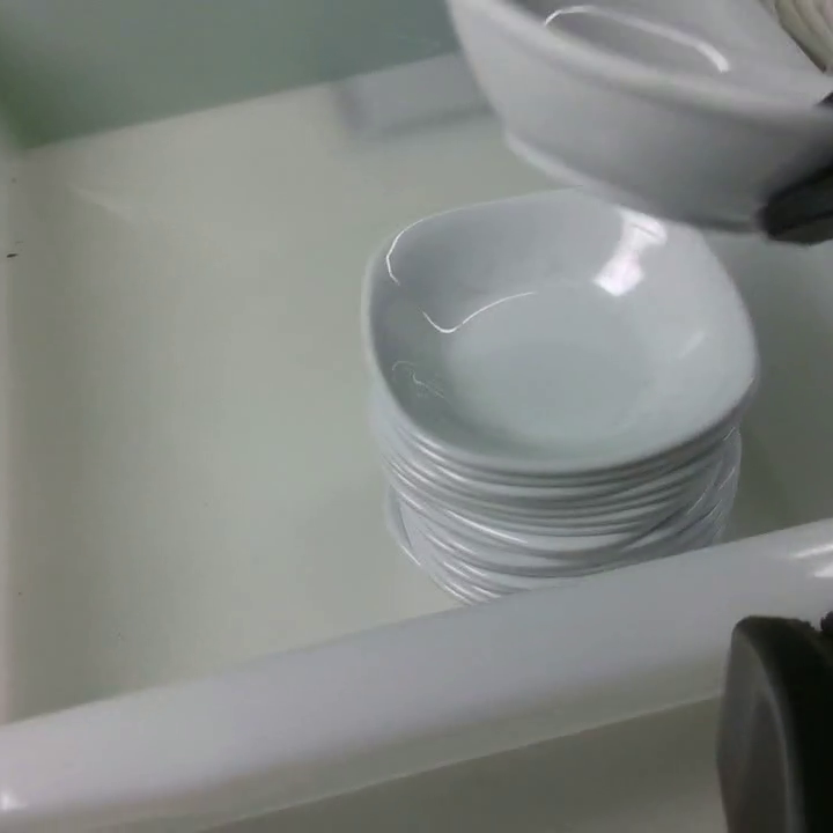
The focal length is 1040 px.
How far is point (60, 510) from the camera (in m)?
0.496
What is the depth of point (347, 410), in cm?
51.3
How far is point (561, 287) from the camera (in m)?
0.380
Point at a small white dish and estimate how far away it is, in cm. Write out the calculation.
Pixel: (560, 327)
Edge pixels: (370, 364), (741, 303)
Size in the image = √((741 - 370)² + (364 - 303)²) = 376 px
True size ≈ 12.6 cm
Depth = focal length × true size / size in the image = 1040 × 12.6 / 376 = 34.9 cm
